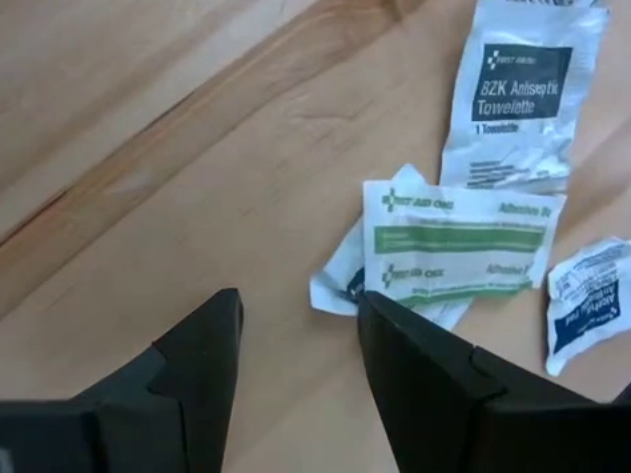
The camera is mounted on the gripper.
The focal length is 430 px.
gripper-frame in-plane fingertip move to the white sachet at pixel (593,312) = 121 millimetres to the right, 31 millimetres down
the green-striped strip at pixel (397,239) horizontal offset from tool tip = 26 millimetres to the right
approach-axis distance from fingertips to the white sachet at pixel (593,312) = 53 millimetres
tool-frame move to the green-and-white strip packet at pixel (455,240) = 45 millimetres to the right, 12 millimetres up, 19 millimetres forward
